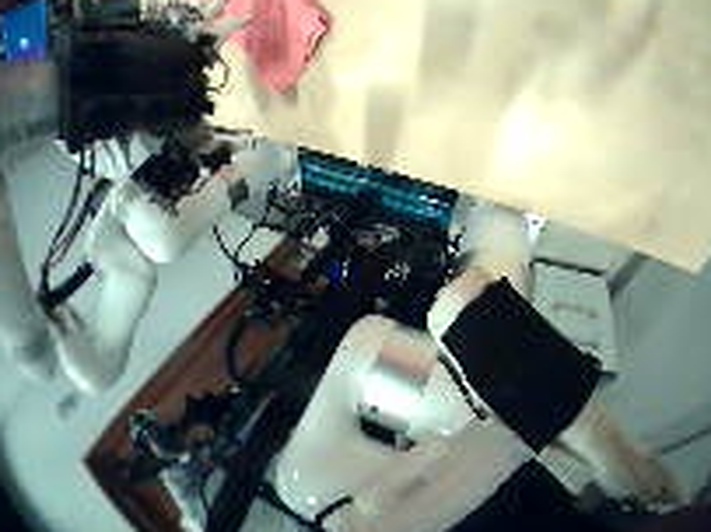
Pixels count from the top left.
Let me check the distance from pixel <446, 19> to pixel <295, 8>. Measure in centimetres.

Just about 19.0 cm.

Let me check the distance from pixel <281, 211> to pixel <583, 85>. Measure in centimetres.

Just about 61.5 cm.

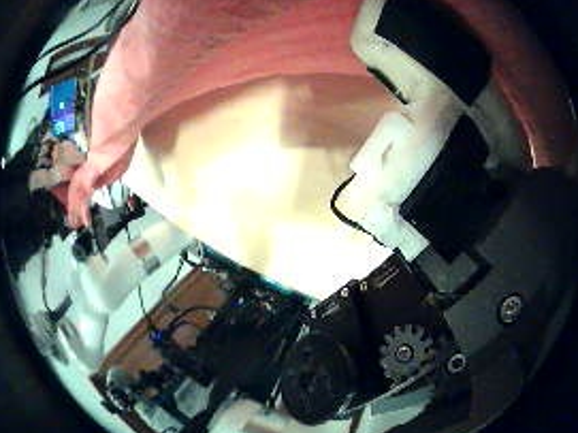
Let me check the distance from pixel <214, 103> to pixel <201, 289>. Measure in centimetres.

Just about 185.0 cm.

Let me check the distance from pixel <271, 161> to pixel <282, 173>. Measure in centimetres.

Just about 1.7 cm.

